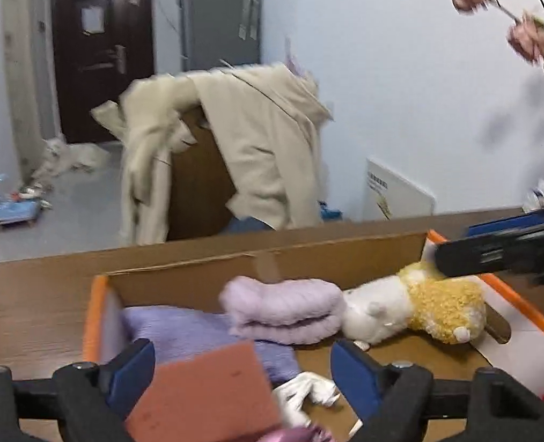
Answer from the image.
Query: How far into the scene is pixel (467, 215), counting from the camera?
[a] 24.7 in
[b] 107.9 in
[c] 51.6 in
Result: [a]
Query: If I'm looking through this camera, how far away is pixel (85, 12)?
[a] 143.4 in
[b] 100.4 in
[c] 292.4 in
[d] 204.8 in
Result: [a]
Query: Report the depth difference of pixel (490, 60) with respect to pixel (464, 310).
[a] 34.4 in
[b] 21.0 in
[c] 12.9 in
[d] 7.9 in
Result: [b]
Query: Depth estimate for pixel (442, 95), please.
[a] 125.4 in
[b] 71.8 in
[c] 218.9 in
[d] 41.2 in
Result: [d]
Query: Report the depth value at pixel (9, 278).
[a] 16.7 in
[b] 1.7 in
[c] 3.7 in
[d] 7.9 in
Result: [a]
Query: Tell me how far it is between pixel (85, 12) and pixel (9, 278).
[a] 335.9 in
[b] 658.8 in
[c] 171.3 in
[d] 1291.9 in
Result: [c]
Query: Guess how far pixel (123, 26) is from the lens.
[a] 80.3 in
[b] 151.4 in
Result: [b]
